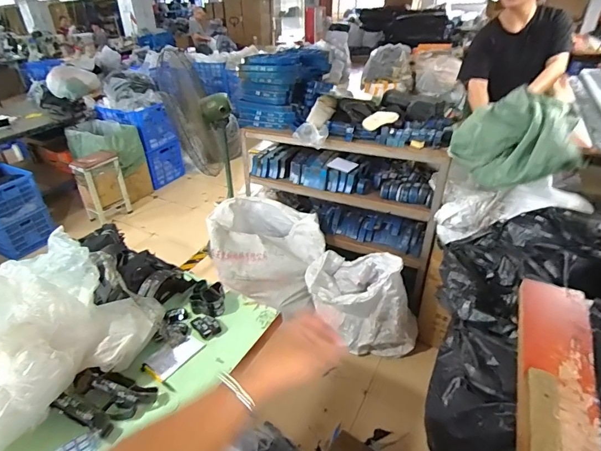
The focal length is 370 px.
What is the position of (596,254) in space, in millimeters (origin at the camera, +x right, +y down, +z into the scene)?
(816, 81, 1114)

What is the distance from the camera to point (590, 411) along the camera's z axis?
65.6cm

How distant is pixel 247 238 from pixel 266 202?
27.9cm

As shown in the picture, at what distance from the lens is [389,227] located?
82.04 inches

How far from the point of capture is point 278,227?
2.24 metres

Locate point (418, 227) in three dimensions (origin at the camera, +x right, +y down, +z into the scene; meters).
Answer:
(0.614, 0.010, 2.014)

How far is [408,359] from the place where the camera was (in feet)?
6.41

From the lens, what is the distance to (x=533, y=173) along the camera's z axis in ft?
4.85

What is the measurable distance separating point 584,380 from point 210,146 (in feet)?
7.39

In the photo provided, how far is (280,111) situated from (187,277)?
1134 mm

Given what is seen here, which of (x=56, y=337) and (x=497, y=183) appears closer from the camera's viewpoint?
(x=56, y=337)

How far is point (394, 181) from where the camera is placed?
1983 mm

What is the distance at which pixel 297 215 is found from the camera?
2182 millimetres

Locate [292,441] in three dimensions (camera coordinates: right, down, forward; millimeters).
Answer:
(-40, 897, 1523)

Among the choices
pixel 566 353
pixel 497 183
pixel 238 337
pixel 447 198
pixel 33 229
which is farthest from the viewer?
pixel 33 229

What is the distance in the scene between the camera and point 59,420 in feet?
2.69

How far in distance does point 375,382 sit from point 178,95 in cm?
193.5

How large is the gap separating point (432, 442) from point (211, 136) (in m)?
2.07

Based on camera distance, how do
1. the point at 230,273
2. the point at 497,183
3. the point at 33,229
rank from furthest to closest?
1. the point at 33,229
2. the point at 230,273
3. the point at 497,183

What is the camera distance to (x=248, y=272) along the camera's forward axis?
6.415ft

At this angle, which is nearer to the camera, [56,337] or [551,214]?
[56,337]

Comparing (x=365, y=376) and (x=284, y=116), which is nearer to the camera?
(x=365, y=376)

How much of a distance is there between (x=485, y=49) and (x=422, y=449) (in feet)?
6.47
